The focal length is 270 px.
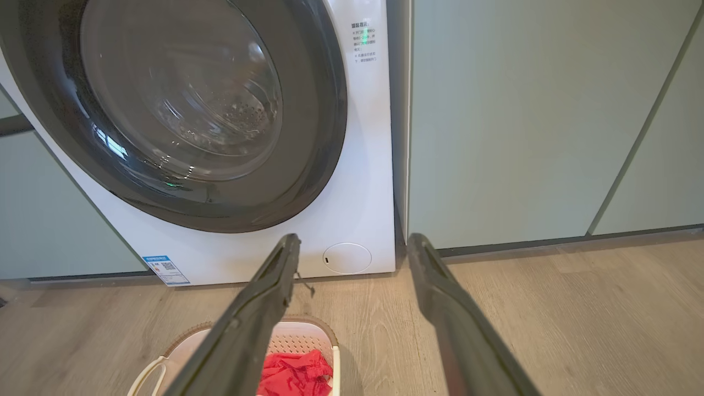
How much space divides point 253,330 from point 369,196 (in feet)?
1.481

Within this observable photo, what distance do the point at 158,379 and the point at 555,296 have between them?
0.777 metres

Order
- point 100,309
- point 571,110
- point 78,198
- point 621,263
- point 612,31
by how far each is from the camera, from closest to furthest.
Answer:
point 612,31 → point 571,110 → point 78,198 → point 621,263 → point 100,309

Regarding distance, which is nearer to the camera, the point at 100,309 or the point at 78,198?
the point at 78,198

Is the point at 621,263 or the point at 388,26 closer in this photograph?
the point at 388,26

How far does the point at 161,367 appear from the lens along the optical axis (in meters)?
0.451

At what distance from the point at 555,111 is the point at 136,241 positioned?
872mm

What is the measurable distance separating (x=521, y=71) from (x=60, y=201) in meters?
0.899

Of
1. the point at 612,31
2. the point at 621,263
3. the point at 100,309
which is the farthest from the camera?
the point at 100,309

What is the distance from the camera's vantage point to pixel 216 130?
0.470 meters

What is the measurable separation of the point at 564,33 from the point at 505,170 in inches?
9.00

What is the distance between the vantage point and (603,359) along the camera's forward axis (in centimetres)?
47.1

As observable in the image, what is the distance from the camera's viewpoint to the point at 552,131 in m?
0.465

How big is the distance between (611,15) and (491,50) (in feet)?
0.582

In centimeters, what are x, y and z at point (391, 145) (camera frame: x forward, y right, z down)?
(46.1, 7.0, -8.5)

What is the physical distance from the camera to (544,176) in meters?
0.518

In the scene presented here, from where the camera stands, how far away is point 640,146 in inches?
19.22

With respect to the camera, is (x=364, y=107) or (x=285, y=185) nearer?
(x=364, y=107)

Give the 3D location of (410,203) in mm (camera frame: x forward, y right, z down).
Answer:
(547, 120, 16)

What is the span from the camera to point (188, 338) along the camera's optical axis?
1.494ft

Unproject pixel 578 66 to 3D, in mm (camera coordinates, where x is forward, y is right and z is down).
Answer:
(405, 353, -200)

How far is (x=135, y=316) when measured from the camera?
67.9 cm

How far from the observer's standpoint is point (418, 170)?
0.502 m
